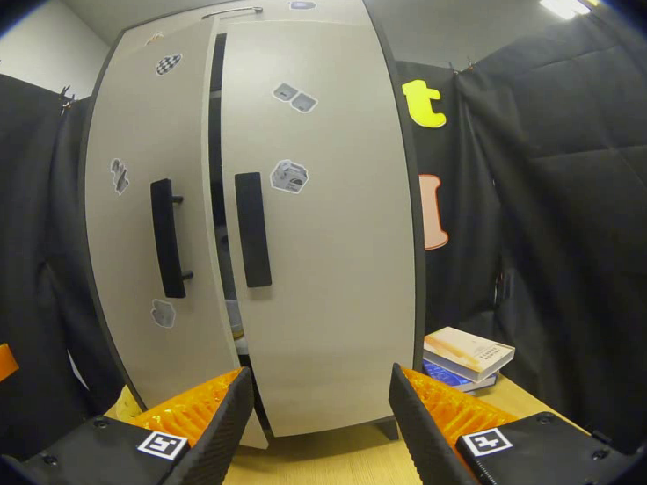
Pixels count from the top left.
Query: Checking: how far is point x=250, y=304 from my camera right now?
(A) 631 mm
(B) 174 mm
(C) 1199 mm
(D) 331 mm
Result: D
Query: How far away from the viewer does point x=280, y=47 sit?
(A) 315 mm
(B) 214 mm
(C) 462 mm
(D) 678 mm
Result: A
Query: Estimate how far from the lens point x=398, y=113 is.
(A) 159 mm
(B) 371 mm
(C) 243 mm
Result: B
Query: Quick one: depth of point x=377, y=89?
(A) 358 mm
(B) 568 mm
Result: A
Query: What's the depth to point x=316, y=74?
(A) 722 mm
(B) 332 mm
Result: B
